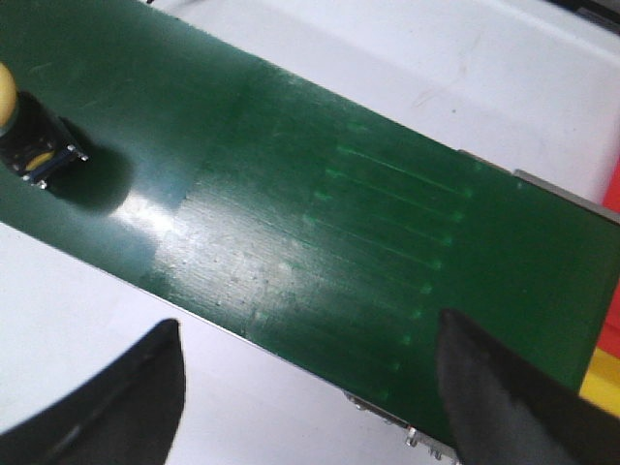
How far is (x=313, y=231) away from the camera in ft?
0.855

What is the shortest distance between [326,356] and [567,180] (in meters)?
0.224

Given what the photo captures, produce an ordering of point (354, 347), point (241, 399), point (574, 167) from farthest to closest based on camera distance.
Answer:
1. point (574, 167)
2. point (241, 399)
3. point (354, 347)

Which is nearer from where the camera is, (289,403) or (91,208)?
(91,208)

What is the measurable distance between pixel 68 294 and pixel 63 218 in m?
0.087

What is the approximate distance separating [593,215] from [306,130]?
6.62 inches

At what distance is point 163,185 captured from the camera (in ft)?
0.857

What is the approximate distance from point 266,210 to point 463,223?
0.358ft

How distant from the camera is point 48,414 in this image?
0.248 ft

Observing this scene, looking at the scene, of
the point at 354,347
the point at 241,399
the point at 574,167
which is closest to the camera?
the point at 354,347

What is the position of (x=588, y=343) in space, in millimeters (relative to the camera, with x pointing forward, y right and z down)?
(259, 151, 66)

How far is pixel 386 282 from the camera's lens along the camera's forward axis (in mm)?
258

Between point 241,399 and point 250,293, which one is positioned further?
point 241,399

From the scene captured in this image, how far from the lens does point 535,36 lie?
36.7 centimetres

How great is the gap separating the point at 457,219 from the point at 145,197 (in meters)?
0.172

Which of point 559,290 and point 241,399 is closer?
point 559,290

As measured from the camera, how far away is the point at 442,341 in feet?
0.368

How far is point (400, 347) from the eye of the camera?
0.253 m

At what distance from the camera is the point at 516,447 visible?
78 mm

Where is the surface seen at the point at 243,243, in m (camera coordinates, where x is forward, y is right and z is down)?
(0.258, -0.034, 0.012)

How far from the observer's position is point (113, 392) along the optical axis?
0.080 m

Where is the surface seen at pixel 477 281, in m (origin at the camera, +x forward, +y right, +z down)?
(0.260, 0.092, 0.033)

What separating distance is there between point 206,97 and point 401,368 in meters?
0.182
